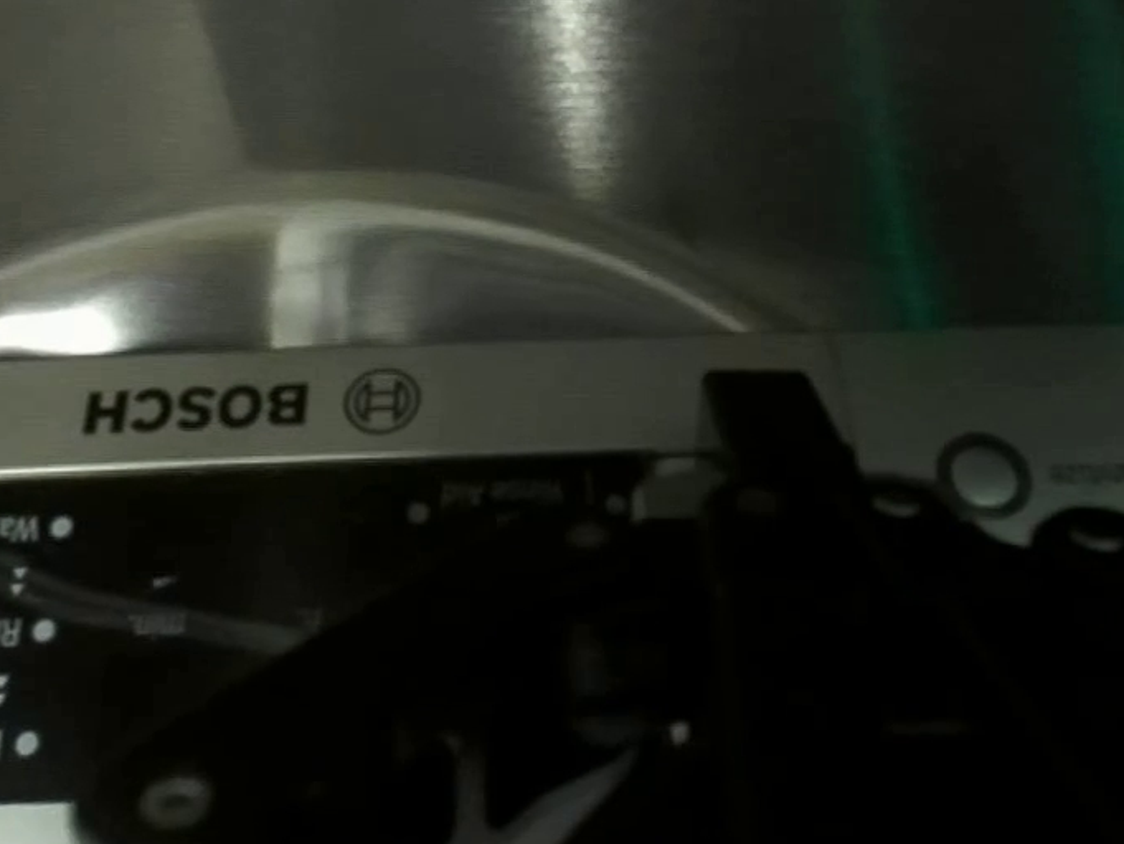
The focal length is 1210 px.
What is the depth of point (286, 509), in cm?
17.3
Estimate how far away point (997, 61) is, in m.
0.25
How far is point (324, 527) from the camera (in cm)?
17.2
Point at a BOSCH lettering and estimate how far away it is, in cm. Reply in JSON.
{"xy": [152, 408], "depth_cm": 18.1}
